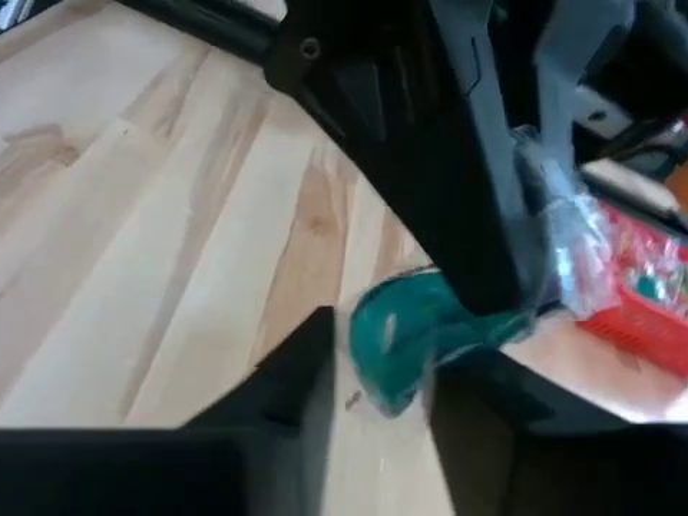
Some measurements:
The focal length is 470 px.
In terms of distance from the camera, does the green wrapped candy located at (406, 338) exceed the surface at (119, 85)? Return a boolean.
False
